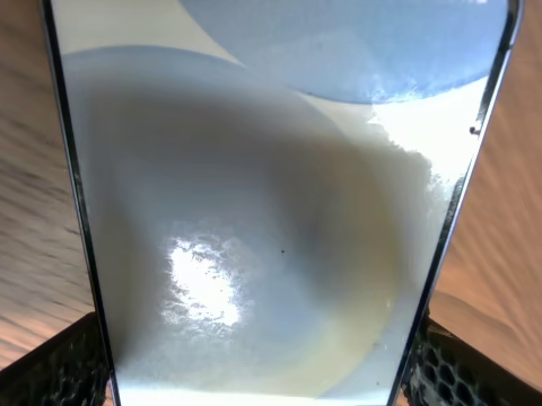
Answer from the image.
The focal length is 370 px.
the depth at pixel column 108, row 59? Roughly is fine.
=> Approx. 0.06 metres.
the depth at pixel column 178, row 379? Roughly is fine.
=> Approx. 0.09 metres.
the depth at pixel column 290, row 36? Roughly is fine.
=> Approx. 0.06 metres.
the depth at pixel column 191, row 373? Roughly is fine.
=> Approx. 0.09 metres.
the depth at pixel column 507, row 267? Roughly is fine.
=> Approx. 0.15 metres.
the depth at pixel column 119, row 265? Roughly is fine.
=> Approx. 0.08 metres.
